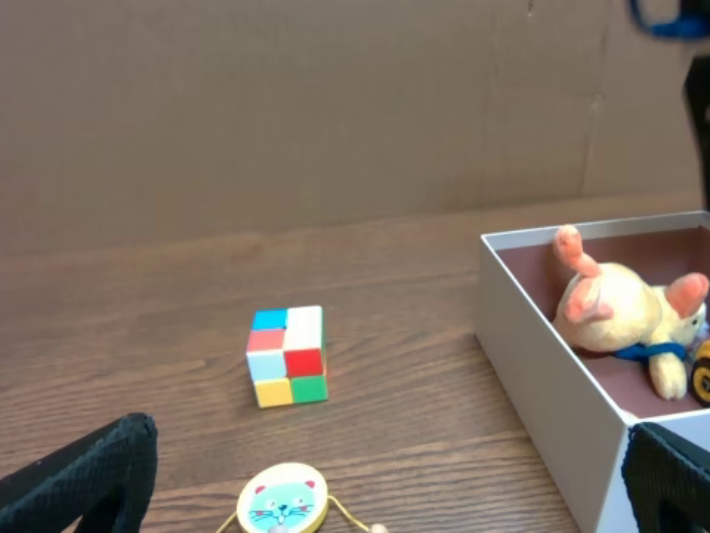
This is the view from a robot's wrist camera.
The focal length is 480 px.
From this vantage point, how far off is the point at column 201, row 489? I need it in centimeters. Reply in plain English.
29.1 centimeters, roughly.

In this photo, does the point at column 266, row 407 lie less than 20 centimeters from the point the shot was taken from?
No

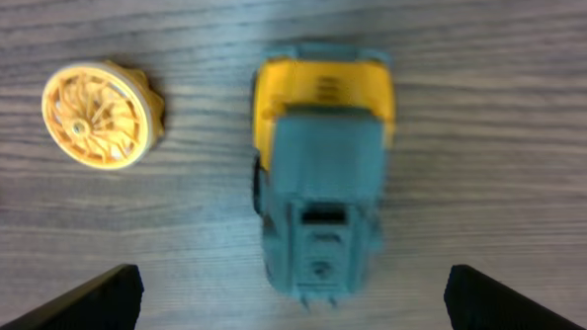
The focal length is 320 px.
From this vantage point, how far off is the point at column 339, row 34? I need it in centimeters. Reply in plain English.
15.6 centimeters, roughly.

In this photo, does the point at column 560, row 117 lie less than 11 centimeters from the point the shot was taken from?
No

